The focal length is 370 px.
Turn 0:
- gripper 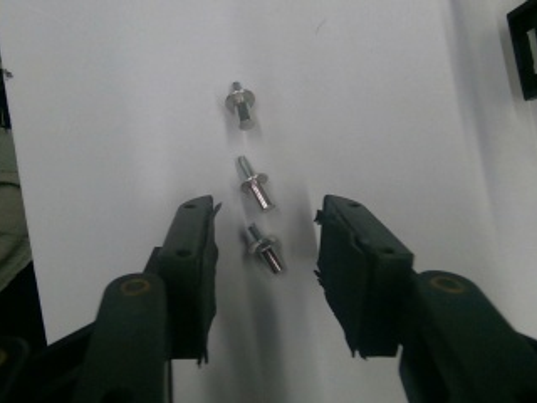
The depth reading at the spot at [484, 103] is 4.8 inches.
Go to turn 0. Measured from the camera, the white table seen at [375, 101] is 4.7 inches away.
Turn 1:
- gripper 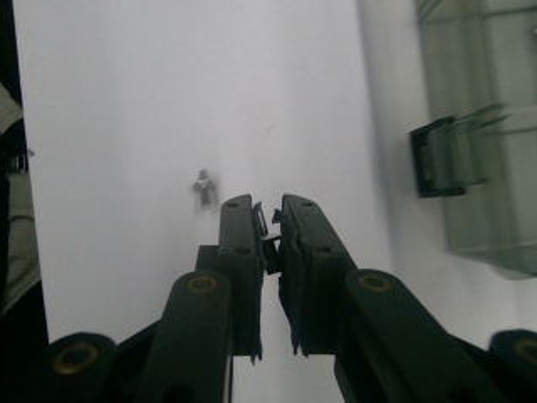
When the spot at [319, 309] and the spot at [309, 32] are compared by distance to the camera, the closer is the spot at [319, 309].
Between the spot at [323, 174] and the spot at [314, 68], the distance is 1.7 inches.
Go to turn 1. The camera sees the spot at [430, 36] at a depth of 6.1 inches.
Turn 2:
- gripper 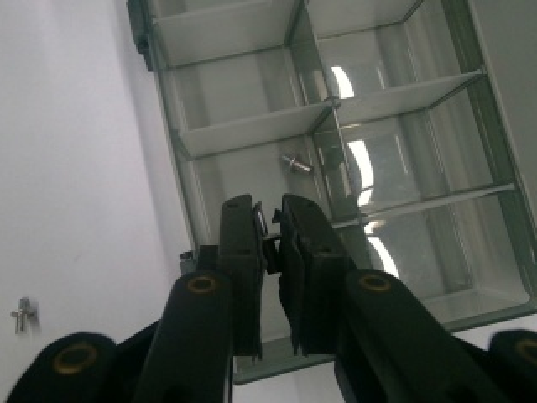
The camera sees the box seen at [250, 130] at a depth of 6.2 inches.
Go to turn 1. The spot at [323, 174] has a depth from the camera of 6.1 inches.
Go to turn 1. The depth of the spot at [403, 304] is 2.6 inches.
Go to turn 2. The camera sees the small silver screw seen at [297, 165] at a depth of 7.1 inches.
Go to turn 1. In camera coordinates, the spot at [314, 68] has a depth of 6.0 inches.
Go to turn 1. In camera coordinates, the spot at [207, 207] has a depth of 5.9 inches.
